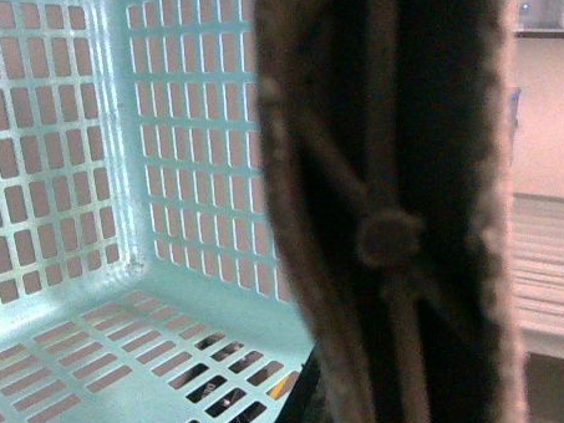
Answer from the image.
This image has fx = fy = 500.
**Question:** How far off is the spot at (127, 307) from the basket at (187, 152), in m?
**Answer:** roughly 0.114 m

**Question:** Find the distance between the basket at (187, 152) and the camera. In m, please.
**Answer:** roughly 0.312 m

**Question:** In the actual world, the spot at (132, 61) is how far from the spot at (168, 198), in m?
**Answer:** roughly 0.089 m

**Question:** How far do you reckon the spot at (79, 118) is from the spot at (279, 387), in m?
**Answer:** roughly 0.200 m

**Question:** For this image, determine the depth of the spot at (92, 1). In m, please.
**Answer:** roughly 0.305 m

